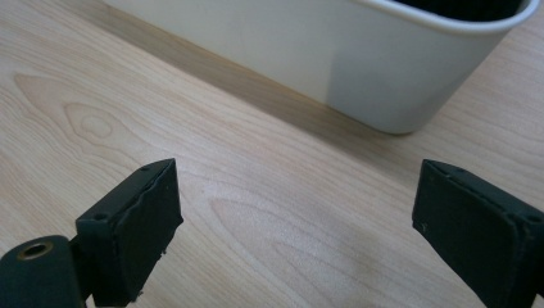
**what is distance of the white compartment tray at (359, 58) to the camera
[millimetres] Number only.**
123

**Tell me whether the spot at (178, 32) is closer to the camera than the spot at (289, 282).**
No

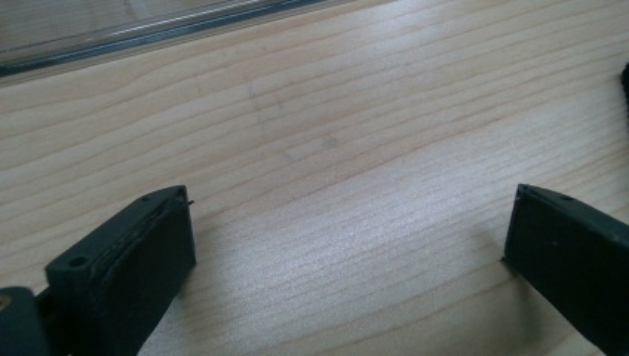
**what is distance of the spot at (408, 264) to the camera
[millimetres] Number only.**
95

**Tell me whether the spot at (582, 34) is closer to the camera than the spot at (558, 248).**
No

